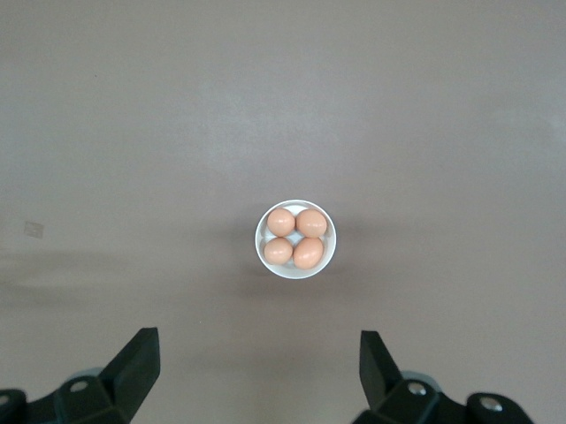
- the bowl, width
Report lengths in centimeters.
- 12 centimeters
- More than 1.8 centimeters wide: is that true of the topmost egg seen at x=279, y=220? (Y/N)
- Y
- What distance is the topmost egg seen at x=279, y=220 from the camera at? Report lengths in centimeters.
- 50 centimeters
